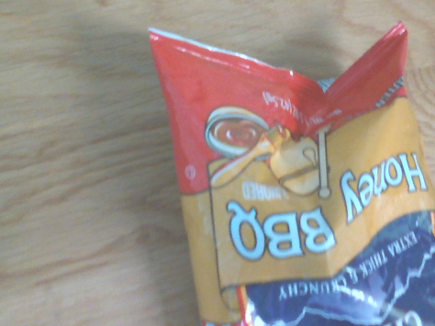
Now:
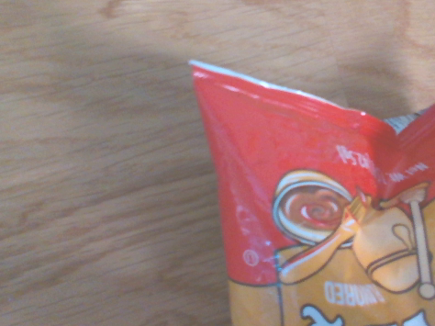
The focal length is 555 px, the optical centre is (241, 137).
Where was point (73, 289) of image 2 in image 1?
[79, 204]
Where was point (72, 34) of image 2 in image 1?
[75, 18]
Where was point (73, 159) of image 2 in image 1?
[77, 110]
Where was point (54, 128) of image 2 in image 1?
[62, 87]
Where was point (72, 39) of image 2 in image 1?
[75, 22]
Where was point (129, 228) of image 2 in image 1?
[120, 161]
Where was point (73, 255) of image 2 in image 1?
[78, 180]
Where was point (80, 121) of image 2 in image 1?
[81, 82]
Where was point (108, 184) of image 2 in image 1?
[104, 129]
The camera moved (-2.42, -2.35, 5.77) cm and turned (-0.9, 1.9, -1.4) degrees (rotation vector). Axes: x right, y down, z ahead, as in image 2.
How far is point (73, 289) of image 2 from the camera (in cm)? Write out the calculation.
In image 1: (79, 204)
Lens distortion: small
With the camera's turn undone = (79, 204) rotated by (0.9, -1.9, 1.4) degrees = (58, 192)
Shift in y = 192 - 289 = -97 px
Pixels from centre = 192 - 137 = 55 px
Depth = (focal length * move down - pixels from centre * move ahead) / shift = (555 * (-2.35) - 55 * 5.77) / (-97) = (-1304.25 - 317.35) / (-97) = -1621.6 / (-97) = 16.7 cm
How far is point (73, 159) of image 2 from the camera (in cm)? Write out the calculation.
In image 1: (77, 110)
Lens distortion: small
With the camera's turn undone = (77, 110) rotated by (0.9, -1.9, 1.4) degrees = (57, 97)
Shift in y = 97 - 159 = -62 px
Pixels from centre = 97 - 137 = -40 px
Depth = (focal length * move down - pixels from centre * move ahead) / shift = (555 * (-2.35) - (-40) * 5.77) / (-62) = (-1304.25 - (-230.8)) / (-62) = -1073.45 / (-62) = 17.3 cm
